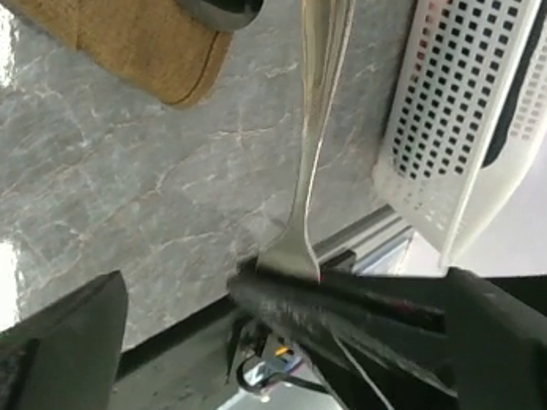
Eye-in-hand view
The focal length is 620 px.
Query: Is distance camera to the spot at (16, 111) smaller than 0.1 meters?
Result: no
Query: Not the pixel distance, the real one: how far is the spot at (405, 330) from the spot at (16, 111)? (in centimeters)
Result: 17.3 centimeters
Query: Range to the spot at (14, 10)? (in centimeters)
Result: 23.0 centimeters
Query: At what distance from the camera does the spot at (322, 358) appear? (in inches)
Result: 9.0 inches
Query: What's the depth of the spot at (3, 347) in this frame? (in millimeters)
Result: 96 millimeters
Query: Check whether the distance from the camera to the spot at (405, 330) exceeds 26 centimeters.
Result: no
